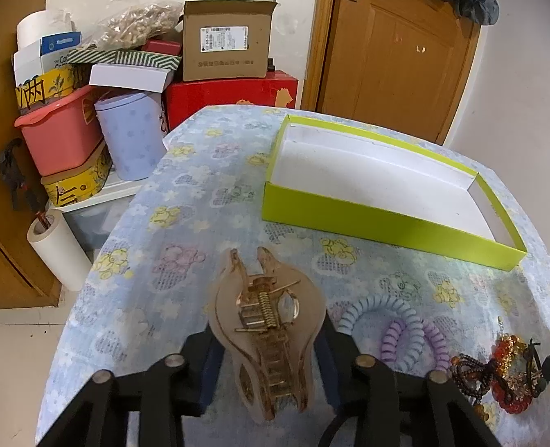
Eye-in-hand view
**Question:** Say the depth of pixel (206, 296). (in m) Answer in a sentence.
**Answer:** Measured from the camera, pixel (206, 296) is 0.140 meters away.

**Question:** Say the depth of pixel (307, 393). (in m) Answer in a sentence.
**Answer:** From where the picture was taken, pixel (307, 393) is about 0.081 meters away.

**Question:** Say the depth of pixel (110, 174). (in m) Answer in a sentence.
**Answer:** In this image, the depth of pixel (110, 174) is roughly 0.673 meters.

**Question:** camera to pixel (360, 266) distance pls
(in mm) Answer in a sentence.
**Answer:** Pixel (360, 266) has a depth from the camera of 168 millimeters.

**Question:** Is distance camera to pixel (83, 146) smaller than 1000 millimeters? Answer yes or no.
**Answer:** yes

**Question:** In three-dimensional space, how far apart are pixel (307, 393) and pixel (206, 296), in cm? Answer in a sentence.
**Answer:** Measured in 3D, the distance from pixel (307, 393) to pixel (206, 296) is 8.3 centimeters.

